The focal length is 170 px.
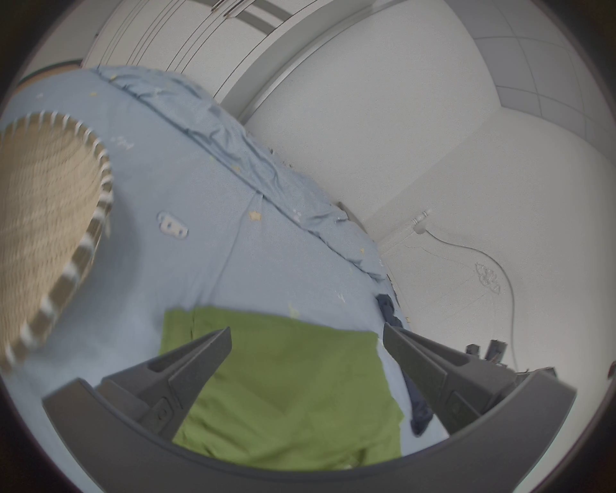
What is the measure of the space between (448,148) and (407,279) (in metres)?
1.50

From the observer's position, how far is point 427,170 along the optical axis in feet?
4.68

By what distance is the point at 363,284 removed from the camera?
0.66 m

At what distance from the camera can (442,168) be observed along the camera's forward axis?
127.4cm

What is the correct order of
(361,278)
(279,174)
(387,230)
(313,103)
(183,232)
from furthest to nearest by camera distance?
(387,230) → (313,103) → (361,278) → (279,174) → (183,232)

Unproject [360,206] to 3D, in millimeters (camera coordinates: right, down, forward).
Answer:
(545, -430, 1683)

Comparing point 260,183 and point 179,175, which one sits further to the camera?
point 260,183

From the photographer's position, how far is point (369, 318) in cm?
50.2

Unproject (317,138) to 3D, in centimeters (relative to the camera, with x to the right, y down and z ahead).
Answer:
(8.0, -91.3, 125.5)

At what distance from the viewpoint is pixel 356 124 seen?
1186 mm

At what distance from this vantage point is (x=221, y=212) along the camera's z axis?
0.954 feet

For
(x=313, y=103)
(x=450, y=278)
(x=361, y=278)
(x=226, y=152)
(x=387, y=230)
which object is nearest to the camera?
(x=226, y=152)

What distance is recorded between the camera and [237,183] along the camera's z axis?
398 millimetres

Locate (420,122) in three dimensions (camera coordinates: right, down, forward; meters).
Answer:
(1.044, -1.163, 1.142)

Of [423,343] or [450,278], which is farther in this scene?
[450,278]

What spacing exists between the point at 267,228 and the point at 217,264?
17.5 centimetres

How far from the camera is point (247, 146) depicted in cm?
45.5

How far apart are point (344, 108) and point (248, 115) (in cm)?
77.1

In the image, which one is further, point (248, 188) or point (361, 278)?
point (361, 278)

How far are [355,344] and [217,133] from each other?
0.65 meters

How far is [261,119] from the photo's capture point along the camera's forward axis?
44.03 inches

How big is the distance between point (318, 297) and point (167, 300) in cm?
28.8

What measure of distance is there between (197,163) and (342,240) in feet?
1.77
